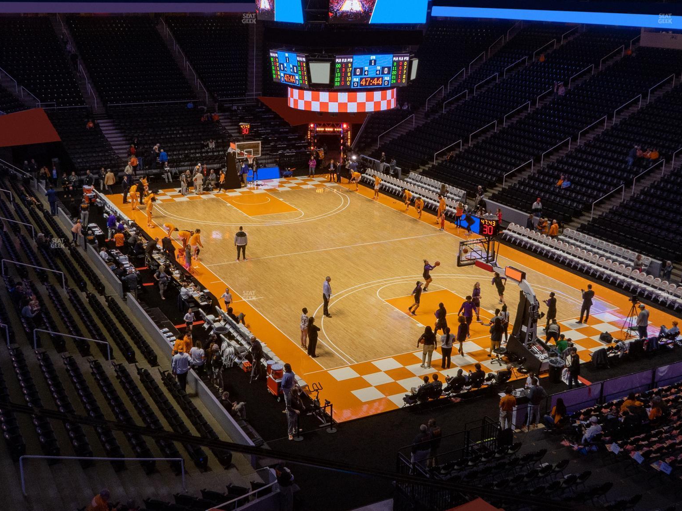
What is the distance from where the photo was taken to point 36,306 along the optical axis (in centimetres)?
1757

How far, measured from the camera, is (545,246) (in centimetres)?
2889

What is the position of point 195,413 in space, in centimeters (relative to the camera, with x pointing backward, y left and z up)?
(-1527, 273, -297)

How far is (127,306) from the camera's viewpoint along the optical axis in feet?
72.2

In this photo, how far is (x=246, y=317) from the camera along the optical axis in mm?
22111

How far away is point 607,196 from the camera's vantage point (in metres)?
30.9

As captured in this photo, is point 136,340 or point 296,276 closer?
point 136,340

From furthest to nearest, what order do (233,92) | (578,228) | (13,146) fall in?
(233,92), (13,146), (578,228)

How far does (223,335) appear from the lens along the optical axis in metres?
19.8

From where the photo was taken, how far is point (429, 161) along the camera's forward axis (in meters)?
39.5

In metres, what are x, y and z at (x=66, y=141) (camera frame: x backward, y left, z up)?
(-39.30, 13.29, 5.52)

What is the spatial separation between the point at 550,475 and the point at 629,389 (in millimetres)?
5065

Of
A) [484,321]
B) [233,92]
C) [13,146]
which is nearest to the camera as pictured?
[484,321]

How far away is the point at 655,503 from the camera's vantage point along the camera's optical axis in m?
12.7

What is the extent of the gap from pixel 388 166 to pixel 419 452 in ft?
86.0

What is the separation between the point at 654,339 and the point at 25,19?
128 ft

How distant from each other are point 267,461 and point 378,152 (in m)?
29.4

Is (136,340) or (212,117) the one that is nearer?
(136,340)

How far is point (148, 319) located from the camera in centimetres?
2029

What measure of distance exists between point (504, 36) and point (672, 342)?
3096 cm

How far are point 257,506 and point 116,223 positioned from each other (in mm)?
17516

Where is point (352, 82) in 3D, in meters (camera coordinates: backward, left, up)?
(-24.47, -0.34, 5.24)
